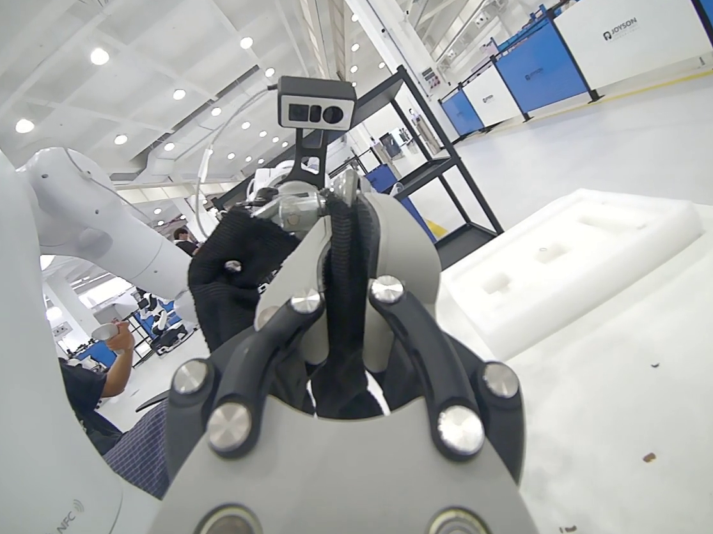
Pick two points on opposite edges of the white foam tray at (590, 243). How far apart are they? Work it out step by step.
Physical span: about 30.2 cm
Edge pixels: (469, 321), (661, 198)
Apparent span = sqrt((661 - 469)^2 + (321 - 198)^2) = 228 px
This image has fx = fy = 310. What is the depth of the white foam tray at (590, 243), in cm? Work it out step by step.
Distance = focal length * physical span / apparent span = 310 * 30.2 / 228 = 41.1 cm
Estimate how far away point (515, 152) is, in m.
3.245
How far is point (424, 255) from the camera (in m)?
0.105
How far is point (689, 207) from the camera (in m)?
0.351
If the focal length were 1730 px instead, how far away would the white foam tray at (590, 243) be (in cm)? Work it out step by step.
Distance = focal length * physical span / apparent span = 1730 * 30.2 / 228 = 229.1 cm
